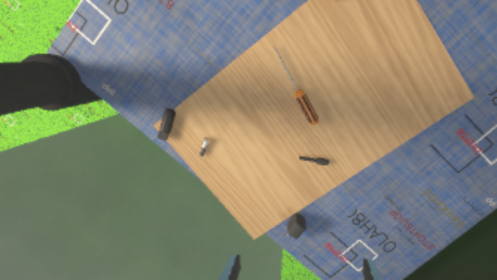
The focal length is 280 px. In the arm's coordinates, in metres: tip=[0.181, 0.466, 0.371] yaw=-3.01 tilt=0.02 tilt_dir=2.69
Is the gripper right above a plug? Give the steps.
Plug: at (316, 160)
Going straight down, the gripper lands at: (297, 125)
Offset right in the picture ~ 0.031 m
Offset up in the picture ~ -0.058 m
Picture right, in the arm's axes = (cos(yaw), sin(yaw)) = (cos(-3.01), sin(-3.01)) = (-0.991, -0.131)
Picture up, in the arm's axes = (-sin(yaw), cos(yaw)) = (0.131, -0.991)
Move = offset right * picture right + offset up * picture up = 0.031 * (-0.991, -0.131) + (-0.058) * (0.131, -0.991) = (-0.038, 0.053) m
Goal = tip + move = (0.181, 0.466) + (-0.038, 0.053) = (0.143, 0.519) m
Distance to move = sqrt((-0.038)**2 + 0.053**2) = 0.065 m
Lined up (within 0.02 m)? 0.065 >= 0.02, so no
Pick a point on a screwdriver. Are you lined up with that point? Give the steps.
Screwdriver: at (302, 99)
Going straight down, the gripper lands at: (297, 125)
Offset right in the picture ~ 0.007 m
Offset up in the picture ~ 0.047 m
Picture right, in the arm's axes = (cos(yaw), sin(yaw)) = (cos(-3.01), sin(-3.01)) = (-0.991, -0.131)
Picture up, in the arm's axes = (-sin(yaw), cos(yaw)) = (0.131, -0.991)
Move = offset right * picture right + offset up * picture up = 0.007 * (-0.991, -0.131) + 0.047 * (0.131, -0.991) = (-0.001, -0.047) m
Goal = tip + move = (0.181, 0.466) + (-0.001, -0.047) = (0.180, 0.419) m
Distance to move = sqrt((-0.001)**2 + (-0.047)**2) = 0.047 m
Lined up (within 0.02 m)? 0.047 >= 0.02, so no
